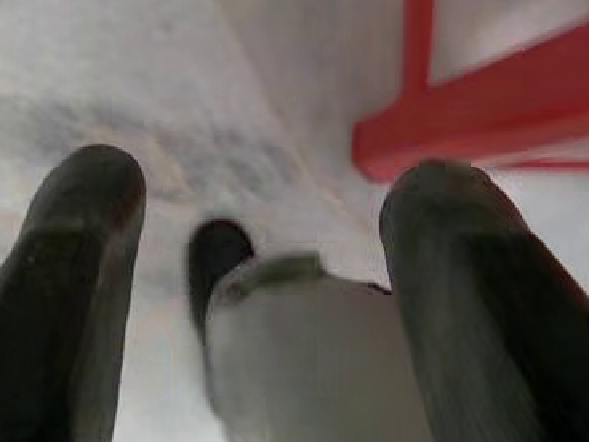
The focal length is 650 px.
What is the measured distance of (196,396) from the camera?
641 millimetres

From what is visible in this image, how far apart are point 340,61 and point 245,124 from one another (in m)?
0.114

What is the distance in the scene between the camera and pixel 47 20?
0.591 meters

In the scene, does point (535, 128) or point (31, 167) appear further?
point (31, 167)

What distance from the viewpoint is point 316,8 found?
2.100 ft

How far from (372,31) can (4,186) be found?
0.392 m

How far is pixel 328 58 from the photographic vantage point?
64.6 centimetres

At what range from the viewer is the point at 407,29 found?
21.68 inches

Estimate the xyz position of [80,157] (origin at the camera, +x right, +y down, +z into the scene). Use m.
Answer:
(-0.033, -0.010, 0.098)

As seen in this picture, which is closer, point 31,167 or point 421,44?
point 421,44

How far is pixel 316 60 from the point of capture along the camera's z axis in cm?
64.4

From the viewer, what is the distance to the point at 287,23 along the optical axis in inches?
25.03

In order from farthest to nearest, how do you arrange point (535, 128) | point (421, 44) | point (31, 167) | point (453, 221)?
1. point (31, 167)
2. point (421, 44)
3. point (535, 128)
4. point (453, 221)

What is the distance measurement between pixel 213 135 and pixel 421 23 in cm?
21.9

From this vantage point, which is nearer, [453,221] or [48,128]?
[453,221]

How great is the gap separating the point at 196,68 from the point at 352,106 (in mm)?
161

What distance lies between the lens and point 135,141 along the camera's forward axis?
0.616 metres

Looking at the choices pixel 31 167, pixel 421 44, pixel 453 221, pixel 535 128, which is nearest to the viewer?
pixel 453 221

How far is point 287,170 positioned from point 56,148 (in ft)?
0.739

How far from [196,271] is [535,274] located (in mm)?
571

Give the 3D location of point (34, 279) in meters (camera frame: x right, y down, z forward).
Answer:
(-0.026, 0.006, 0.064)

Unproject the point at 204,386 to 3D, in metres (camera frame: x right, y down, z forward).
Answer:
(-0.088, 0.160, 0.643)

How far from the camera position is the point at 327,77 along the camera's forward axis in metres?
0.647
